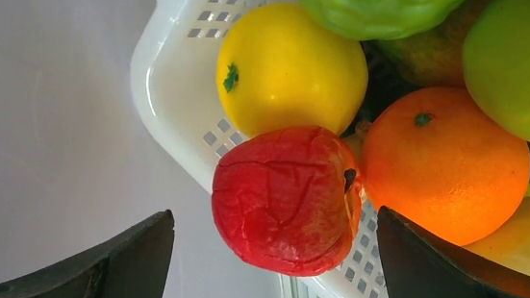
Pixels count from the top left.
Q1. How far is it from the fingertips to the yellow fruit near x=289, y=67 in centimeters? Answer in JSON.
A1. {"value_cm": 6.7}

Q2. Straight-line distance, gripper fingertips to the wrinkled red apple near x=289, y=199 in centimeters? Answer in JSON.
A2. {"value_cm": 1.2}

